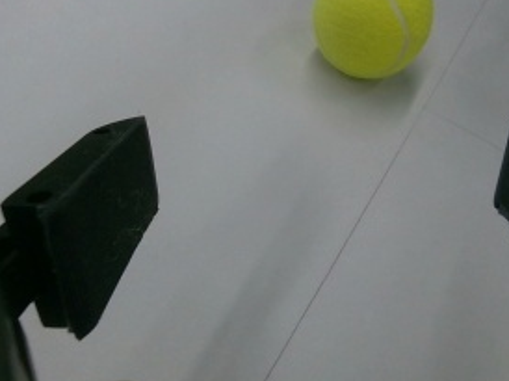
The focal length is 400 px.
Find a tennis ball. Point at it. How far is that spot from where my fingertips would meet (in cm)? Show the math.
Where the fingertips would meet: pixel (337, 196), depth: about 11.2 cm
Tennis ball: pixel (374, 2), depth: about 19.5 cm
Forward = object depth - fingertip depth = 19.5 - 11.2 = 8.3 cm
Right of the fingertips: about 2.6 cm
Down from the fingertips: about -8.9 cm
Straight-line distance = sqrt(forward^2 + right^2 + down^2) = sqrt(8.3^2 + 2.6^2 + (-8.9)^2) = 12.4 cm
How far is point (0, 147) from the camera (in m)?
0.191
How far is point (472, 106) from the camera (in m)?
0.246
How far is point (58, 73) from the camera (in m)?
0.220
